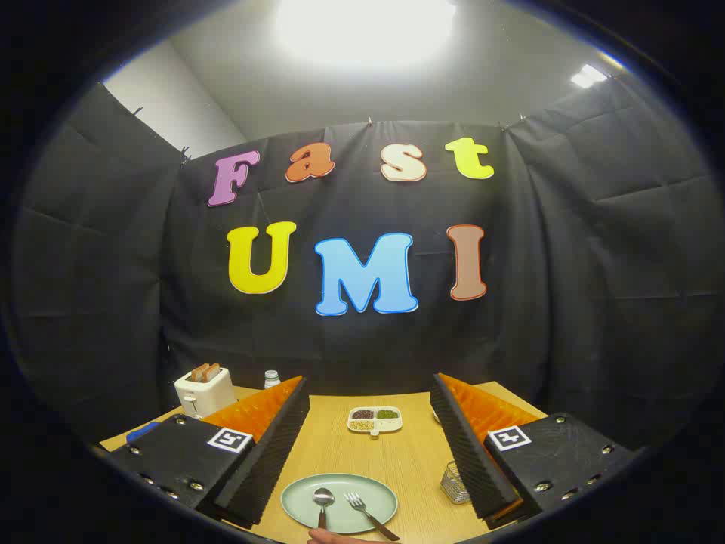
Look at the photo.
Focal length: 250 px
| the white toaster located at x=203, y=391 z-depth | 48.8 cm |
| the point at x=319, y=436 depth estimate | 52.0 cm |
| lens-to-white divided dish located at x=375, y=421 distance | 58.5 cm |
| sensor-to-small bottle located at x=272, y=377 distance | 60.2 cm |
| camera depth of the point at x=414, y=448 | 44.4 cm |
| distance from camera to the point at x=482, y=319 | 80.4 cm |
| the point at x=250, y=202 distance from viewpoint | 92.6 cm |
